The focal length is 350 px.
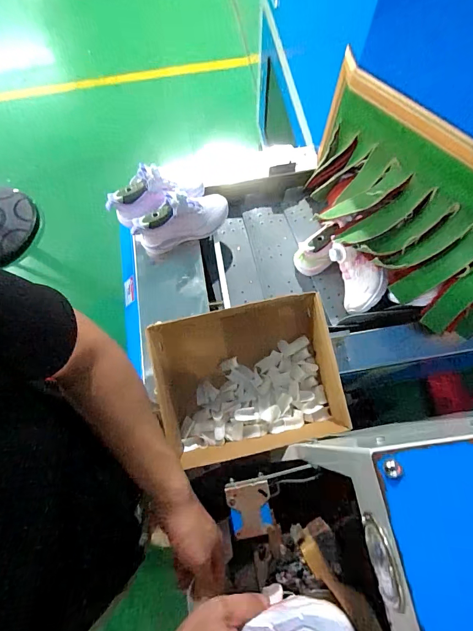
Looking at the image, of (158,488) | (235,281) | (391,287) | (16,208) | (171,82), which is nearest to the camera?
(158,488)

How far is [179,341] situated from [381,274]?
0.443m

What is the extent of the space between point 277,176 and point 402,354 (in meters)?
0.537

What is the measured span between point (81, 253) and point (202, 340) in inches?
77.32

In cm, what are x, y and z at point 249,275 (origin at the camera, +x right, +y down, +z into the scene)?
(3.0, -10.2, 87.9)

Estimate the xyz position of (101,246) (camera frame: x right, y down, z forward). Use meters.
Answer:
(-0.927, -0.479, 2.372)

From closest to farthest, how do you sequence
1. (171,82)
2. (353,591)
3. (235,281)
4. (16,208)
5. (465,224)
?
(353,591), (465,224), (235,281), (16,208), (171,82)

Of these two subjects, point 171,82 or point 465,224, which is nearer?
point 465,224

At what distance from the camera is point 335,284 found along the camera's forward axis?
2.758ft

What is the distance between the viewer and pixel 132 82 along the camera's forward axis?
201.5 cm

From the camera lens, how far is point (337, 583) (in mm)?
381

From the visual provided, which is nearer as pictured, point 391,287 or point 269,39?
point 391,287

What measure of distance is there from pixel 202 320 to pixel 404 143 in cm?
52.1

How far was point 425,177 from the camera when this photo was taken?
2.180 ft

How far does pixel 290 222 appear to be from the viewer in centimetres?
91.1

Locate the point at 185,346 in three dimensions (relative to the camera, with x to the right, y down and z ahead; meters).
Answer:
(-0.108, 0.061, 0.728)

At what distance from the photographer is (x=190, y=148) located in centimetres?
229.1

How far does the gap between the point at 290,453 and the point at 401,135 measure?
618mm

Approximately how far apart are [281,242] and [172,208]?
0.984 feet

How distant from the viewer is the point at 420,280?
72.6cm

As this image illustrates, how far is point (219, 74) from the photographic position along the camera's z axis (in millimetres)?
1977

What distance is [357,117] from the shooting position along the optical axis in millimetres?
709

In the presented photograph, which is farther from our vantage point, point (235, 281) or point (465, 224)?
point (235, 281)
